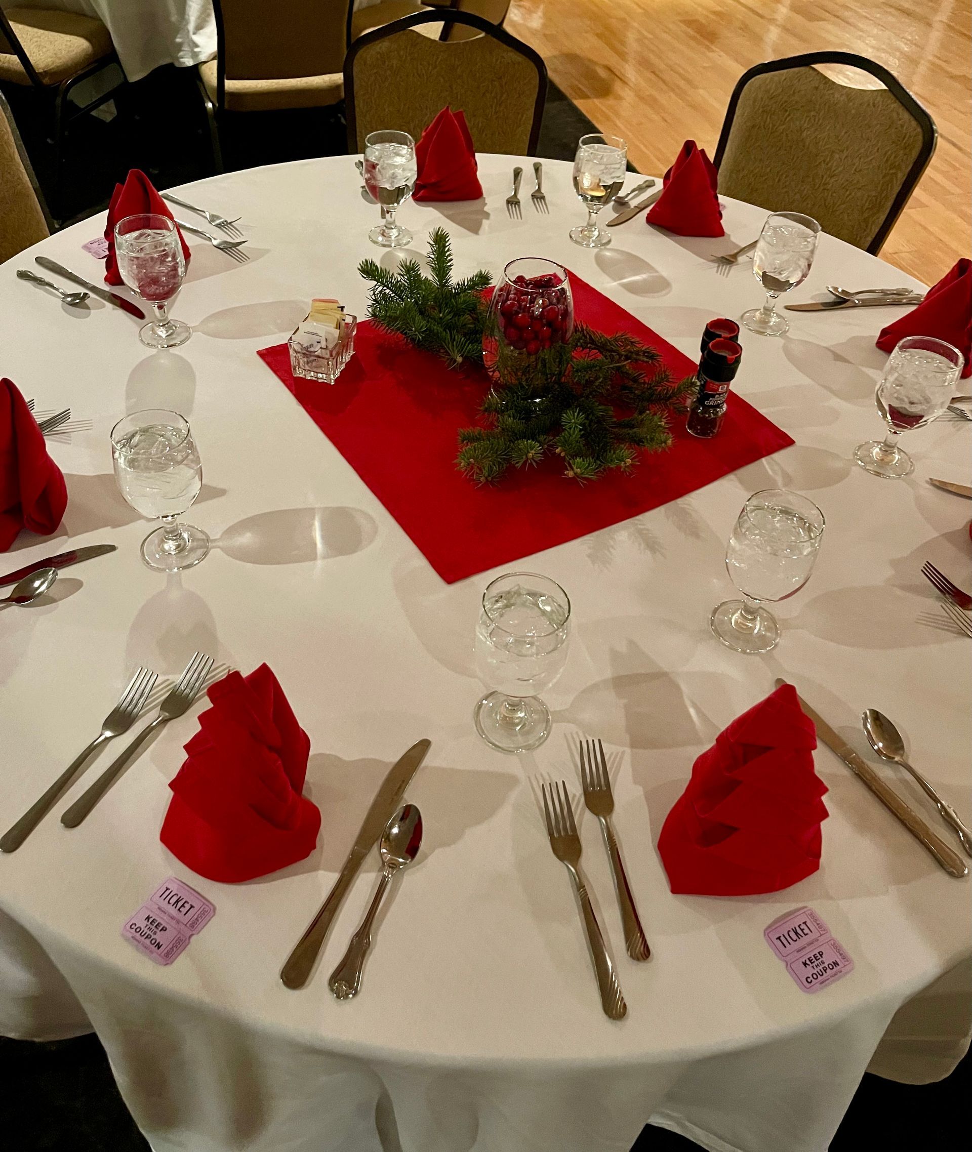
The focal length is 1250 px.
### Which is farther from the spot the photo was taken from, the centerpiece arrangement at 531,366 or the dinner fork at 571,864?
I'd go with the centerpiece arrangement.

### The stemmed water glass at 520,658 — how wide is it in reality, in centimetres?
The stemmed water glass at 520,658: about 7.5 cm.

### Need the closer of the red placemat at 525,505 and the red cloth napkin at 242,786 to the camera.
The red cloth napkin is closer to the camera.

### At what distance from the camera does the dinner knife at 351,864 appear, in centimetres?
The camera is 94.0 cm from the dinner knife at 351,864.

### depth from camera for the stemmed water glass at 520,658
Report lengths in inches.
Close to 37.8 in.

